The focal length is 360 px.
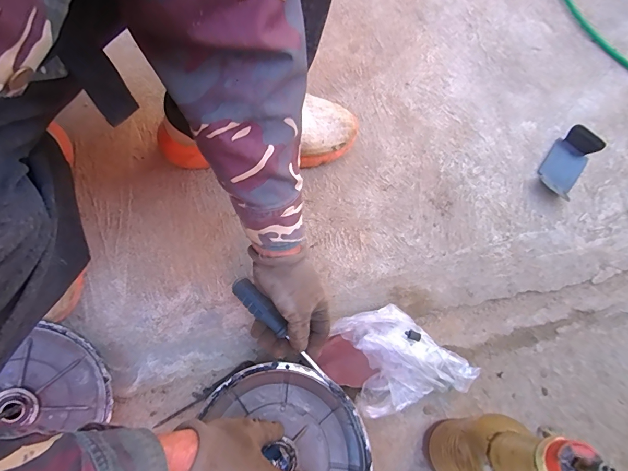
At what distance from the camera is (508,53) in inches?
25.41

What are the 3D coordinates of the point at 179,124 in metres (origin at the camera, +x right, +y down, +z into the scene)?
(-0.162, -0.133, 0.431)

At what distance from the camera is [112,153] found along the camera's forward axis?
52.3cm

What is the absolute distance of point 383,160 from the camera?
572mm

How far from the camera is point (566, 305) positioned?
1.869 feet

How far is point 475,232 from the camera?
0.565m

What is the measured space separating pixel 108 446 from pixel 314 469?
0.795 feet

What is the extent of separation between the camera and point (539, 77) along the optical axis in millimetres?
634

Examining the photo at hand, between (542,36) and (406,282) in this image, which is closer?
(406,282)

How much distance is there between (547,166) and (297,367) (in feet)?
1.657

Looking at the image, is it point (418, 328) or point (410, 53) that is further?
point (410, 53)

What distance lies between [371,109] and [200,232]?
33.2cm

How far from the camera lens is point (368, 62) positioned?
61.0 centimetres

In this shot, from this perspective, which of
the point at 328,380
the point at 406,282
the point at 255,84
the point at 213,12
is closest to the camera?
the point at 213,12

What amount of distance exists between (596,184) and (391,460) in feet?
1.746

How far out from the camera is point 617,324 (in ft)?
1.847

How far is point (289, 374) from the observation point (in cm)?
46.5

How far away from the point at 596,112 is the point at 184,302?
28.60 inches

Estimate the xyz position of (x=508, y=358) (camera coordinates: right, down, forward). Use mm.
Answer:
(283, 180, 540)

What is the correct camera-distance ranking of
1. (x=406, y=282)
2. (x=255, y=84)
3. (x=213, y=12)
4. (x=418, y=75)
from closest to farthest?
(x=213, y=12)
(x=255, y=84)
(x=406, y=282)
(x=418, y=75)

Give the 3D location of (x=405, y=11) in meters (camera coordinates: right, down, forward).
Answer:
(0.159, -0.394, 0.648)

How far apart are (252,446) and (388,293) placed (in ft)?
0.908

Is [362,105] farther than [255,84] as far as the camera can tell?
Yes
